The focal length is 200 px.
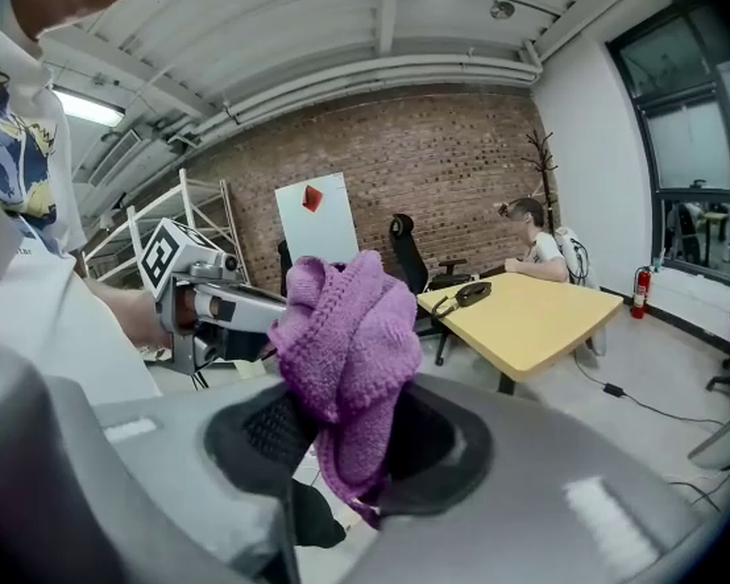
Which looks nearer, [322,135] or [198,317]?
[198,317]

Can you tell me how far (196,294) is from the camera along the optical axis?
6.30 inches

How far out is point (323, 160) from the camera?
169.9cm

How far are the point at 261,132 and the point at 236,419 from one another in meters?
2.53

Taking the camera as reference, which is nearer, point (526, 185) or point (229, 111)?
point (229, 111)

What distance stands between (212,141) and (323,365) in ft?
9.39

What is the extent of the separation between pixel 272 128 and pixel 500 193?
8.392ft

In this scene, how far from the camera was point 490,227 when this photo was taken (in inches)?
75.13

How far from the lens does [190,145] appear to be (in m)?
1.44

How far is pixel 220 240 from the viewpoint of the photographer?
185.7cm

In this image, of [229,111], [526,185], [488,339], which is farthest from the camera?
[526,185]

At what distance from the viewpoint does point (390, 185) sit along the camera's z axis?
1.79 meters

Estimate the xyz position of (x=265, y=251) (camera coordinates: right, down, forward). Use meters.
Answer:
(-1.087, -0.435, 1.988)

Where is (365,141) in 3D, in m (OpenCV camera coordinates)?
(0.025, -1.474, 1.644)

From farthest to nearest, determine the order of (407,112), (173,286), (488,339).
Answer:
1. (407,112)
2. (488,339)
3. (173,286)

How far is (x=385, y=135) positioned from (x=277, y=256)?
1697 millimetres

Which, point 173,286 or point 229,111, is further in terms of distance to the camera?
point 229,111

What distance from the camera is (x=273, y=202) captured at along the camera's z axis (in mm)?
1824

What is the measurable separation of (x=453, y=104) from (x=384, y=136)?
0.88 metres

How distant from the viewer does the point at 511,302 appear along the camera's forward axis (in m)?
0.66

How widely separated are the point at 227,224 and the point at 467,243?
104.77 inches

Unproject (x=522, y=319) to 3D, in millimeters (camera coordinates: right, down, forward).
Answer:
(490, 96, 541)

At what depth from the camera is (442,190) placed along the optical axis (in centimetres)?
179.8
